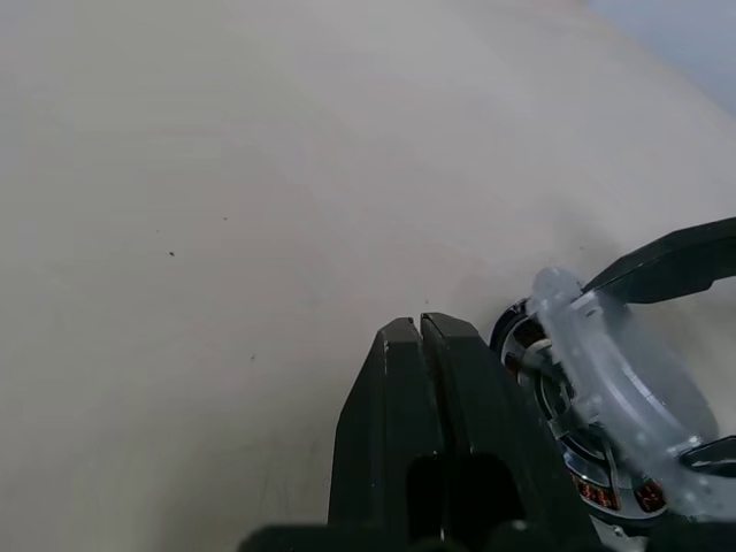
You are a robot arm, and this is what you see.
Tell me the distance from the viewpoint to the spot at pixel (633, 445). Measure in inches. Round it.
5 inches.
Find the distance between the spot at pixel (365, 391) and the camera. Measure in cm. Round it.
7 centimeters.
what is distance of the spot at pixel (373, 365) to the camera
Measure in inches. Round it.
3 inches.
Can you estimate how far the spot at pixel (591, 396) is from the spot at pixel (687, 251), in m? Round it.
0.08 meters.
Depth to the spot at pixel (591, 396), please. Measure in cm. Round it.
12 centimeters.
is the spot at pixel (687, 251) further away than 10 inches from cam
No.
